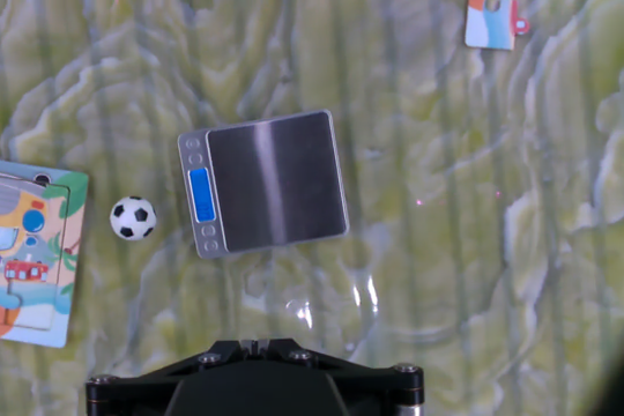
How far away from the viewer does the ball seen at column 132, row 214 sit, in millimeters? The camera is 401 mm from the ball seen at column 132, row 214.
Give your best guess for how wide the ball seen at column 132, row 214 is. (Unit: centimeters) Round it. 3 cm or so.
